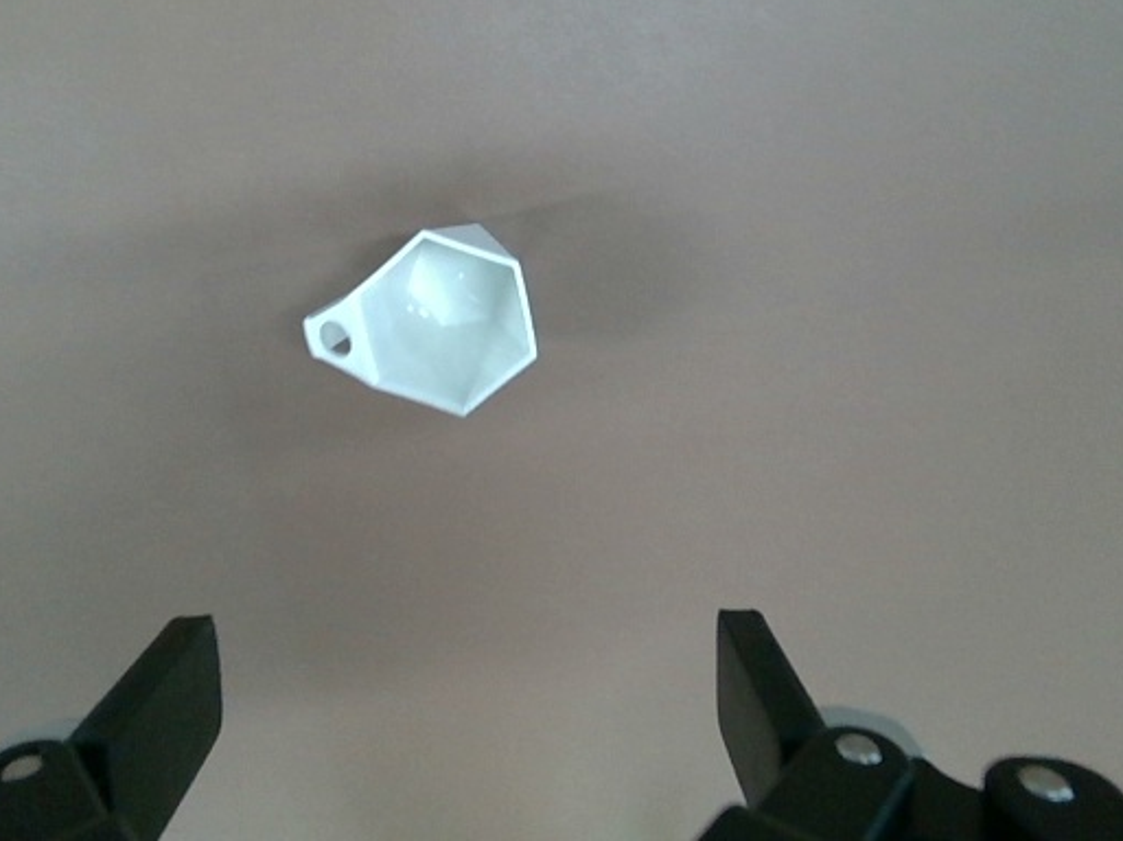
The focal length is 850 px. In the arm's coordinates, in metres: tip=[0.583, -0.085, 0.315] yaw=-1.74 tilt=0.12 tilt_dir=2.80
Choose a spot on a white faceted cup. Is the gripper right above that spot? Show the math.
White faceted cup: pixel (454, 325)
Going straight down, the gripper lands at: (510, 291)
Error right in the image: about -0.030 m
Error up in the image: about -0.013 m
Image right, in the arm's axes = (cos(yaw), sin(yaw)) = (cos(-1.74), sin(-1.74)) = (-0.168, -0.986)
Image up, in the arm's axes = (-sin(yaw), cos(yaw)) = (0.986, -0.168)
Move = error right * image right + error up * image up = -0.030 * (-0.168, -0.986) + (-0.013) * (0.986, -0.168) = (-0.008, 0.032) m
Target = tip + move = (0.583, -0.085) + (-0.008, 0.032) = (0.575, -0.053) m
Distance to move = sqrt((-0.008)^2 + 0.032^2) = 0.033 m
Lined up (within 0.02 m)? 0.033 >= 0.02, so no
